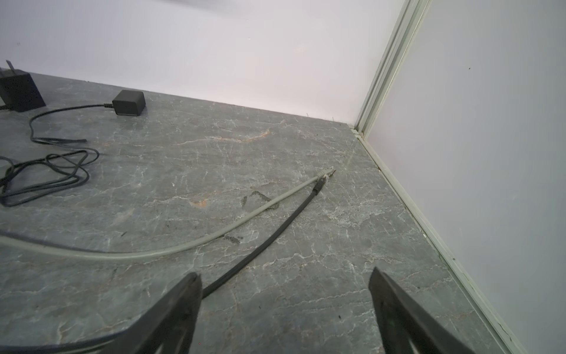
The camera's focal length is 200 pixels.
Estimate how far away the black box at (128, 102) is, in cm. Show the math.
Actual size ≈ 4.7 cm
Edge pixels: (128, 115), (129, 90)
Apparent size = √((129 − 128)² + (115 − 90)²) = 25 px
Distance = focal length × actual size ÷ apparent size = 200 × 4.7 ÷ 25 = 37.6 cm
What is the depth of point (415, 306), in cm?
7.1
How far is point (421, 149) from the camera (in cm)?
39.9
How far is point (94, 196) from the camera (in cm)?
22.4
